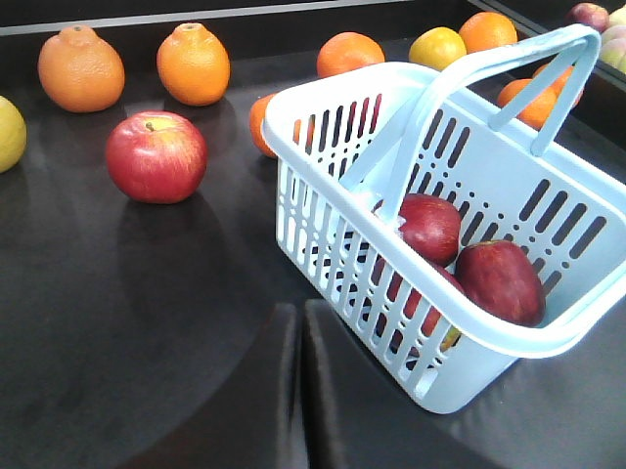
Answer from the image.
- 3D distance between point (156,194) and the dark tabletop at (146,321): 0.13 m
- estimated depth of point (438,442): 0.06 m
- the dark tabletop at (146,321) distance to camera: 0.40 m
